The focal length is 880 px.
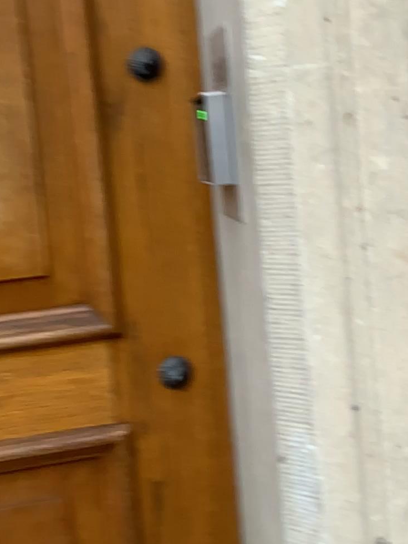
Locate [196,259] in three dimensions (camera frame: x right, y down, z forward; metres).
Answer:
(-0.01, -0.02, 1.17)

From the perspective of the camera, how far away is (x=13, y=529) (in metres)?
1.21

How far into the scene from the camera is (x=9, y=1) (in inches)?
43.4

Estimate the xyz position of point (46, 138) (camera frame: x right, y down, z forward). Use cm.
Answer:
(-20, -17, 113)

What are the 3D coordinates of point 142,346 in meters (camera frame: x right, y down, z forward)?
(-0.08, 0.10, 1.18)

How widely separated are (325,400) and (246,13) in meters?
0.37

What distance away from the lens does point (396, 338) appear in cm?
82

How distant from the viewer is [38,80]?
3.69 feet

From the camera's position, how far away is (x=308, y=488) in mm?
858

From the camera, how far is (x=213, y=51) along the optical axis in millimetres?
913

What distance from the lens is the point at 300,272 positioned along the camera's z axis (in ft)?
2.67

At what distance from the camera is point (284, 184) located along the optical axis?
80 centimetres

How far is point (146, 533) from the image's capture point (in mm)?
1219

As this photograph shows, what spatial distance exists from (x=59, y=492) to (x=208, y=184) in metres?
0.49
